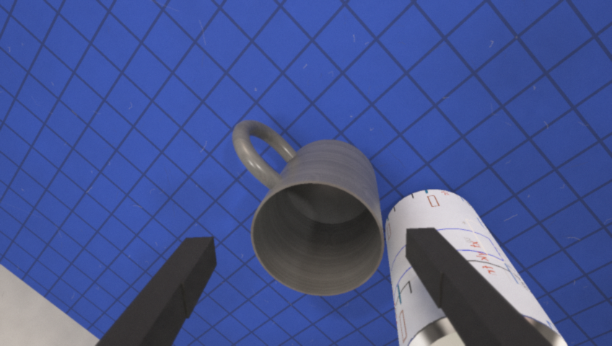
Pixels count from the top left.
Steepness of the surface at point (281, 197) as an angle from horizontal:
89 degrees
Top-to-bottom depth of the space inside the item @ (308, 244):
7.7 cm
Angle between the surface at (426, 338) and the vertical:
45 degrees
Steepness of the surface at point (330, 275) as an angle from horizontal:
90 degrees
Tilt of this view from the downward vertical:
23 degrees
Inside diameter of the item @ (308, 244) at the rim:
6.9 cm
